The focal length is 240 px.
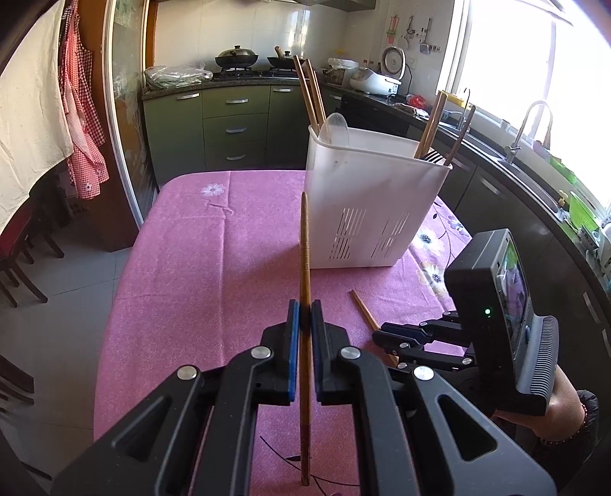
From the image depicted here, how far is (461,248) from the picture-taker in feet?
1.169

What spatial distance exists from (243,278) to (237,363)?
0.648 feet

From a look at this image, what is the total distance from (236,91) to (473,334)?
66.28 inches

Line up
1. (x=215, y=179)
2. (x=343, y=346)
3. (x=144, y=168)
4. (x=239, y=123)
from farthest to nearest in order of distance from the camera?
(x=239, y=123) → (x=144, y=168) → (x=215, y=179) → (x=343, y=346)

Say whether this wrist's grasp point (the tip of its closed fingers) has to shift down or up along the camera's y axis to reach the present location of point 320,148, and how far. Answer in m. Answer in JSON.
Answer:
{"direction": "up", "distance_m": 0.115}

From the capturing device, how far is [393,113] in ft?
3.180

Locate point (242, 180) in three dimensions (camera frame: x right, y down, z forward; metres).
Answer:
(-0.113, -0.129, 0.415)

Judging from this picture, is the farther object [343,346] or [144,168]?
[144,168]

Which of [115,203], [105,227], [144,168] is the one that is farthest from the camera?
[144,168]

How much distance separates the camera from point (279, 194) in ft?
1.295

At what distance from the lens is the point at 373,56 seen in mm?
1392

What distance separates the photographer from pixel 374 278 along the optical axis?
0.944ft

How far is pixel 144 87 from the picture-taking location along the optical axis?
989 millimetres

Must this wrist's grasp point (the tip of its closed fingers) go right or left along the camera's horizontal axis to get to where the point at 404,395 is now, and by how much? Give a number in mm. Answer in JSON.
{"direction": "right", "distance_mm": 35}

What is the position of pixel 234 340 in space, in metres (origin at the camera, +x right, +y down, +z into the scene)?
(-0.067, 0.089, 0.211)

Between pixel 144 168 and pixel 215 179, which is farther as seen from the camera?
pixel 144 168

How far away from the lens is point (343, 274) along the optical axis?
0.943 ft

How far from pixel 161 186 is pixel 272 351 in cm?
187.0

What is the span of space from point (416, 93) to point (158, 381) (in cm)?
194.5

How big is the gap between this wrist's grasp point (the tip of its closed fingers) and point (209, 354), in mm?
130

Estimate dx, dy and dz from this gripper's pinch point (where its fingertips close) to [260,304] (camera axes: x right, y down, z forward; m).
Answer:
(-0.046, 0.024, 0.114)

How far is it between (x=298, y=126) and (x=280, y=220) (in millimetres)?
1580

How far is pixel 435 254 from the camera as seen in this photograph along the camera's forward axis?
1.096 ft

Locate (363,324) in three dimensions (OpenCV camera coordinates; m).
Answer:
(0.065, 0.081, 0.241)

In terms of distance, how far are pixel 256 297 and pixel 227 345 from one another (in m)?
0.064

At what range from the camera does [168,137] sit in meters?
1.270

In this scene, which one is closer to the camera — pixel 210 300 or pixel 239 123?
pixel 210 300
